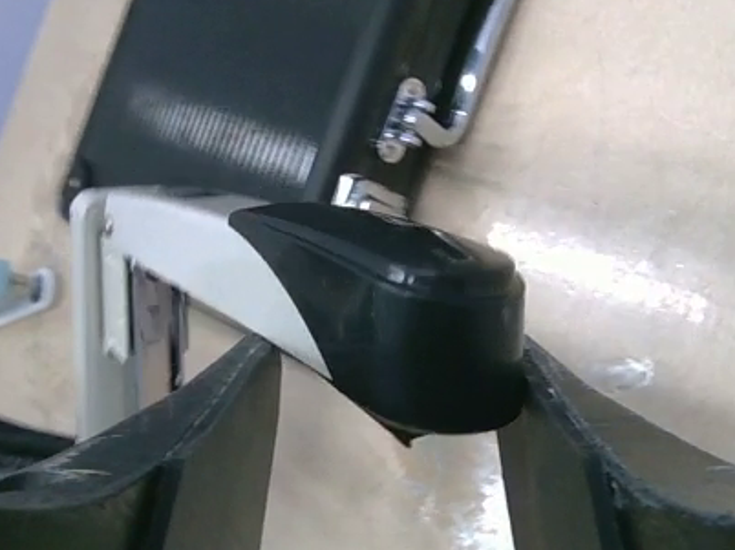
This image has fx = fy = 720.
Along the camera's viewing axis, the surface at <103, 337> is 8.6 in out.
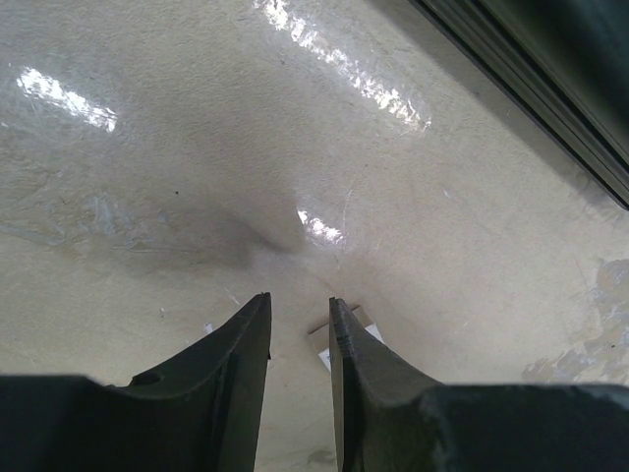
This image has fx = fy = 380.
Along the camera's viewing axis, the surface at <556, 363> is 10.7 in out.
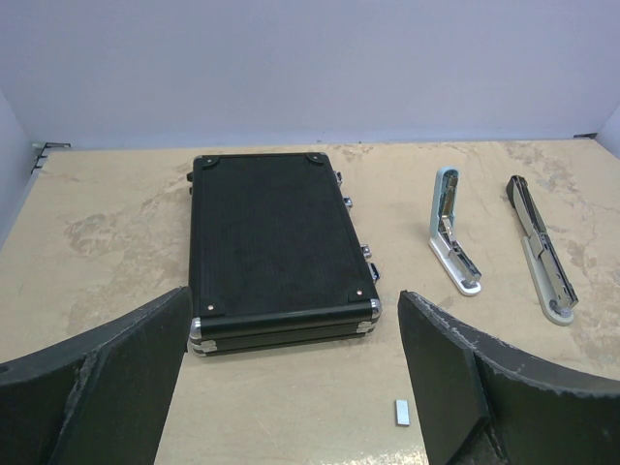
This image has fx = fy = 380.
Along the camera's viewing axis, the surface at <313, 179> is 21.4 in out.
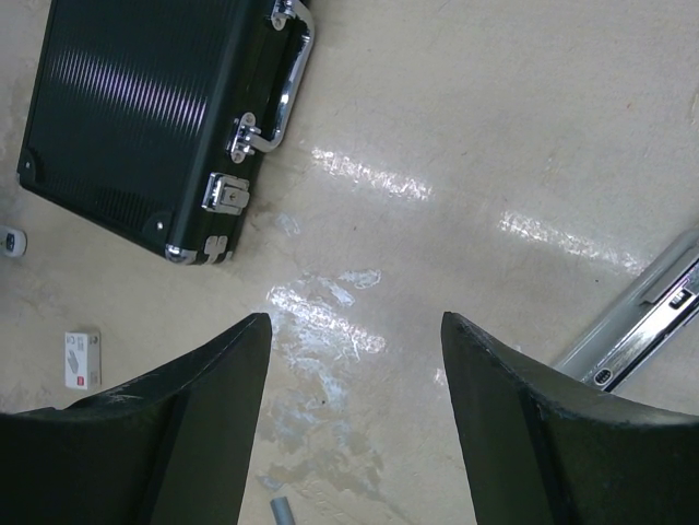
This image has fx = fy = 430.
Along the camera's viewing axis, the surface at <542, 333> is 10.6 in out.
